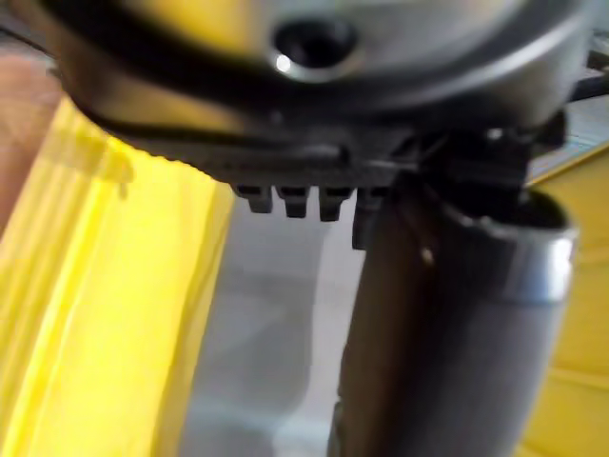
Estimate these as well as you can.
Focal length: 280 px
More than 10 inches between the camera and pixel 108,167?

no

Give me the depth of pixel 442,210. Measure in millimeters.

47 millimeters

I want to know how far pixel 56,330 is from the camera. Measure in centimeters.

16.7 centimeters

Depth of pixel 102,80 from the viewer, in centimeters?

4.4 centimeters

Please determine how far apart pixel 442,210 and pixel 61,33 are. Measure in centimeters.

6.3 centimeters

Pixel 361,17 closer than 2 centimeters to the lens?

no

